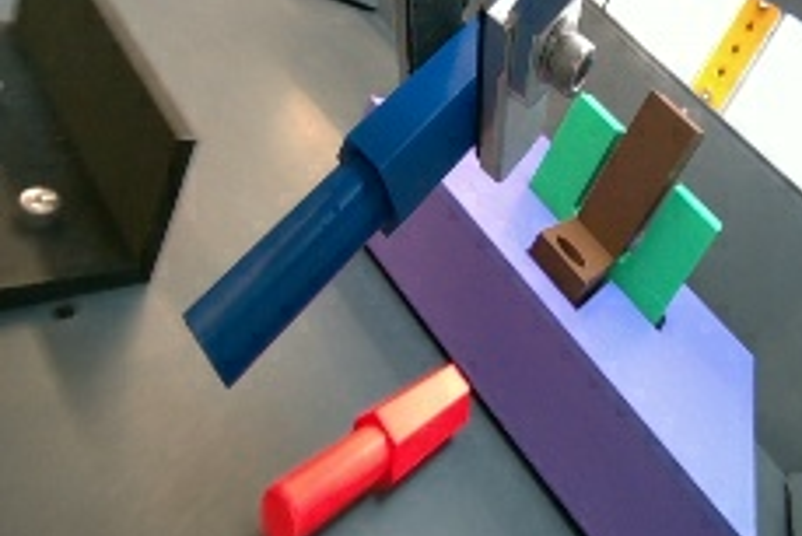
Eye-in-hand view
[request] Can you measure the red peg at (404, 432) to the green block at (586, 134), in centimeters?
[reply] about 19.7 centimeters
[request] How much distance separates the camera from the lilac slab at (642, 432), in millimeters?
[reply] about 230 millimeters
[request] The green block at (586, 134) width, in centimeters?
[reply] about 3.1 centimeters
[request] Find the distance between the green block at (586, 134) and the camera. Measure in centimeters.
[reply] about 33.3 centimeters
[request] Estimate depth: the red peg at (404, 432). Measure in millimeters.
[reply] about 195 millimeters
